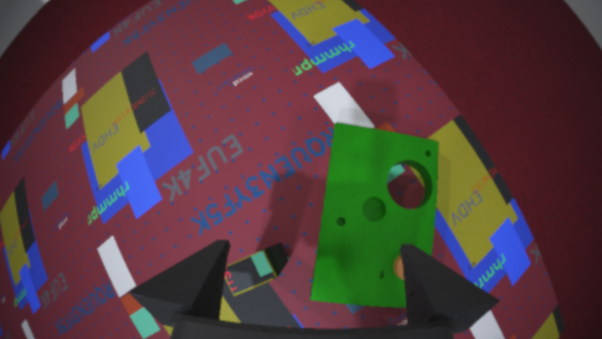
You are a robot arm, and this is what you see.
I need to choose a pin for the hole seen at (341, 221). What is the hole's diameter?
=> Around 0.9 cm
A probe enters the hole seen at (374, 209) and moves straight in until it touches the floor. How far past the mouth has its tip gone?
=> Around 1.3 cm
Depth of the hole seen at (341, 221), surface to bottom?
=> Around 1.4 cm
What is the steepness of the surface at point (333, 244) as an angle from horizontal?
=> Around 0°
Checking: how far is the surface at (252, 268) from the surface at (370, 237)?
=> Around 13.5 cm
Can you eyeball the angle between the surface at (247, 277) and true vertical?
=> Around 90°
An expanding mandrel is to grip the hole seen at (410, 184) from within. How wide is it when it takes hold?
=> Around 5.4 cm
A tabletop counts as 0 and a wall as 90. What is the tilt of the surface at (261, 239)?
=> Around 0°
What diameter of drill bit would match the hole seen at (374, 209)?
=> Around 2.5 cm
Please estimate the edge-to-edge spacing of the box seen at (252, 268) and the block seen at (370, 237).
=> Around 2.7 cm
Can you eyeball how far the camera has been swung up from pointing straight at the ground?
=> Around 14°
